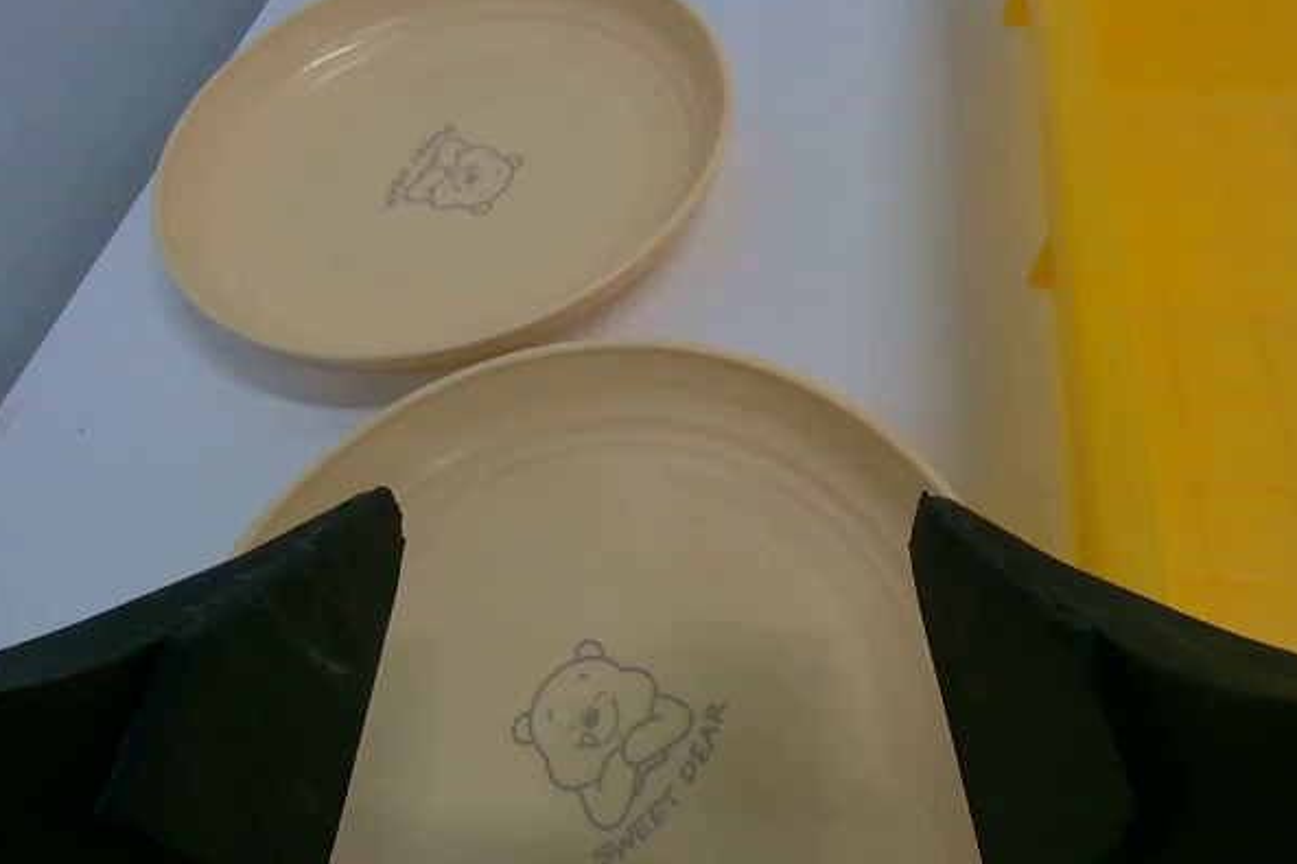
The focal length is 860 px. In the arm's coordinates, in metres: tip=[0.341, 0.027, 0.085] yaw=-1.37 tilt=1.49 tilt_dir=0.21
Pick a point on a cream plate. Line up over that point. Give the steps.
Cream plate: at (449, 158)
Where the gripper would land: (698, 671)
Offset right in the image: about -0.093 m
Offset up in the image: about 0.198 m
Image right, in the arm's axes = (cos(yaw), sin(yaw)) = (cos(-1.37), sin(-1.37)) = (0.199, -0.980)
Image up, in the arm's axes = (-sin(yaw), cos(yaw)) = (0.980, 0.199)
Move = offset right * image right + offset up * image up = -0.093 * (0.199, -0.980) + 0.198 * (0.980, 0.199) = (0.176, 0.131) m
Goal = tip + move = (0.341, 0.027) + (0.176, 0.131) = (0.517, 0.158) m
Distance to move = sqrt(0.176^2 + 0.131^2) = 0.219 m
Lined up before moving (within 0.02 m)? 0.219 >= 0.02, so no
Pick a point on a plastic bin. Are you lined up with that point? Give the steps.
Plastic bin: at (1206, 18)
Where the gripper would land: (698, 671)
Offset right in the image: about 0.198 m
Offset up in the image: about 0.238 m
Image right, in the arm's axes = (cos(yaw), sin(yaw)) = (cos(-1.37), sin(-1.37)) = (0.199, -0.980)
Image up, in the arm's axes = (-sin(yaw), cos(yaw)) = (0.980, 0.199)
Move = offset right * image right + offset up * image up = 0.198 * (0.199, -0.980) + 0.238 * (0.980, 0.199) = (0.273, -0.147) m
Goal = tip + move = (0.341, 0.027) + (0.273, -0.147) = (0.614, -0.120) m
Distance to move = sqrt(0.273^2 + (-0.147)^2) = 0.310 m
Lined up (within 0.02 m)? 0.310 >= 0.02, so no
